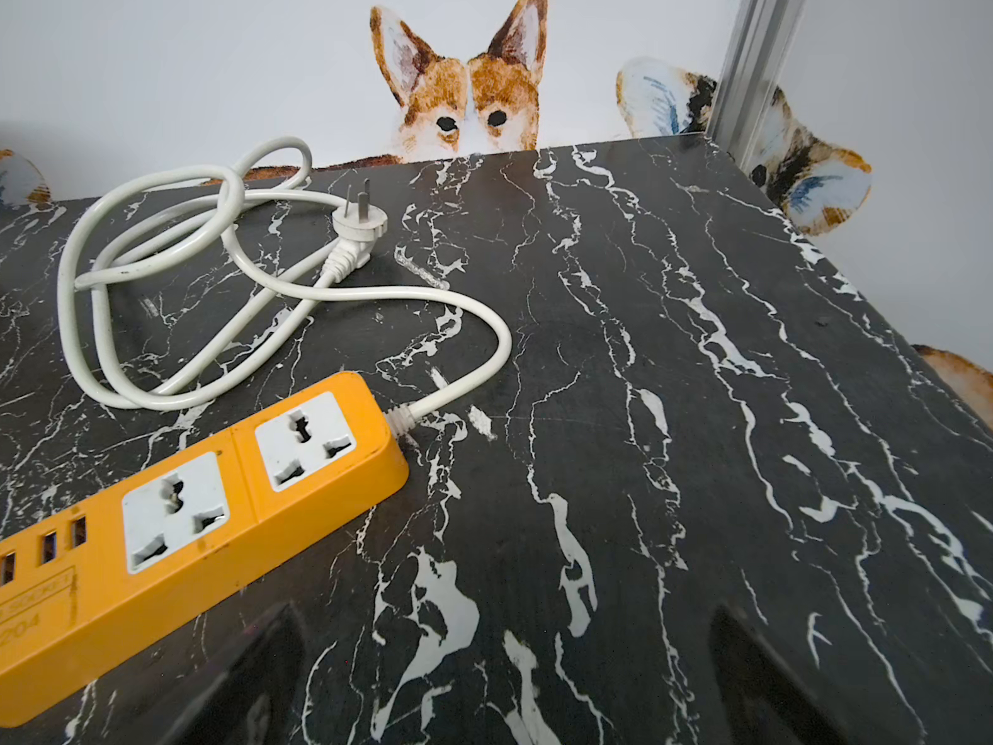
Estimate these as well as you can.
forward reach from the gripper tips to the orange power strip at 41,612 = 2.8cm
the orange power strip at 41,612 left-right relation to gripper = Left
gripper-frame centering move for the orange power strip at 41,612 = Left 15.3cm, down 3.6cm
